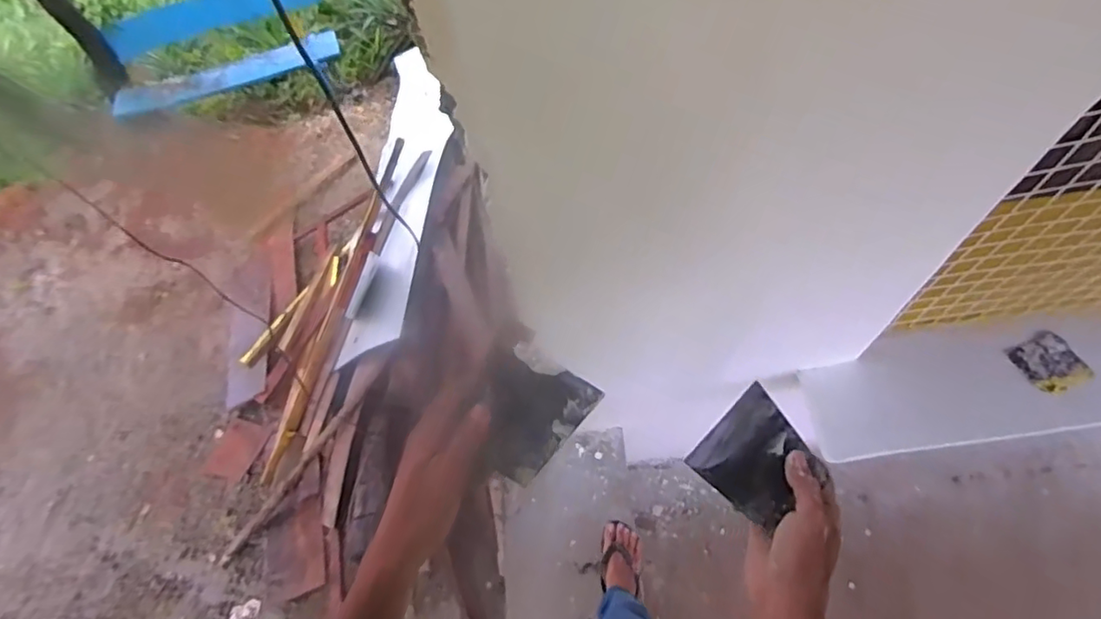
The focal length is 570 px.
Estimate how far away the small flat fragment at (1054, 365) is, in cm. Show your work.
Edge pixels: (1004, 351), (1094, 374)
Real span ≈ 20.9 cm
Apparent span = sqrt((1094 - 1004)^2 + (374 - 351)^2) = 93 px
Distance from the camera = focal length * real span / apparent span = 570 * 20.9 / 93 = 128.1 cm
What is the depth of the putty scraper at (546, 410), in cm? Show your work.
Edge pixels: (513, 351), (514, 482)
Real span ≈ 10.5 cm
Apparent span = sqrt((514 - 513)^2 + (482 - 351)^2) = 131 px
Distance from the camera = focal length * real span / apparent span = 570 * 10.5 / 131 = 45.7 cm
